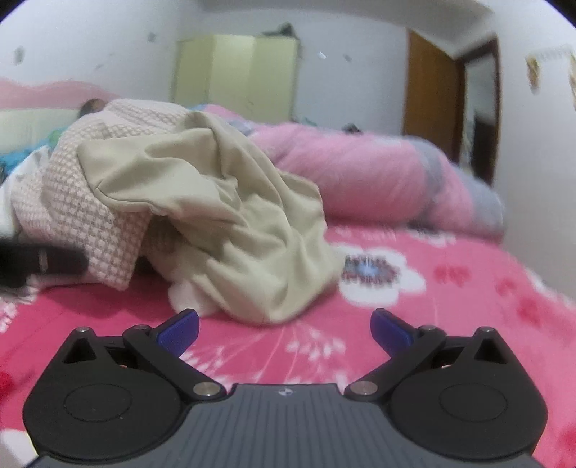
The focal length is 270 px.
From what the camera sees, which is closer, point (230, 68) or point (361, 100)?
point (230, 68)

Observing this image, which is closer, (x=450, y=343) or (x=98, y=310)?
(x=450, y=343)

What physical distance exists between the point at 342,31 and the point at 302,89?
0.747m

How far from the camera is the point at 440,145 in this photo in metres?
2.090

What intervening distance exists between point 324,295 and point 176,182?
256mm

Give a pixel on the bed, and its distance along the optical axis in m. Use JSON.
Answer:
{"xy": [450, 295], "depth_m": 0.417}

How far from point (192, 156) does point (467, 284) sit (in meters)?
0.558

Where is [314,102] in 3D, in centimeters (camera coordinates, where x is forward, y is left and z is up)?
(213.1, -23.1, 128.5)

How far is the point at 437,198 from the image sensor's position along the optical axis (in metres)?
0.769

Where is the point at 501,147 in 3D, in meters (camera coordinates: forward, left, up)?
(1.457, -1.607, 0.758)

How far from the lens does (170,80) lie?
1.700m

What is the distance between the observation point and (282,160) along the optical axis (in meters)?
0.616

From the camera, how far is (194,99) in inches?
70.43

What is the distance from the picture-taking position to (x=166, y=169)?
0.310 meters

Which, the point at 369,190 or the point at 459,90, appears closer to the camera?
the point at 369,190

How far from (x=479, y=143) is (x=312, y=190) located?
7.639 feet

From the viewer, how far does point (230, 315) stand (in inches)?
12.70

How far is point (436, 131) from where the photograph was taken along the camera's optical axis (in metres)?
2.030
